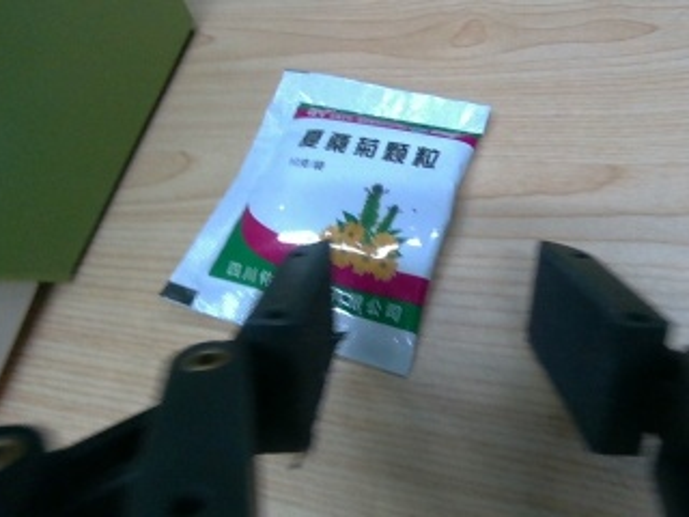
camera range to pixel x=343, y=95 (millimeters): 151
camera range to the sachet seen at x=334, y=220 (millimeters): 128
camera range to pixel x=5, y=57 (millimeters): 130
camera range to pixel x=535, y=278 (millimeters): 87
camera range to pixel x=666, y=29 (millimeters): 137
camera range to pixel x=48, y=238 (millimeters): 144
depth of pixel x=18, y=315 (millimeters): 141
pixel x=334, y=63 distance from viewpoint (millimeters): 170
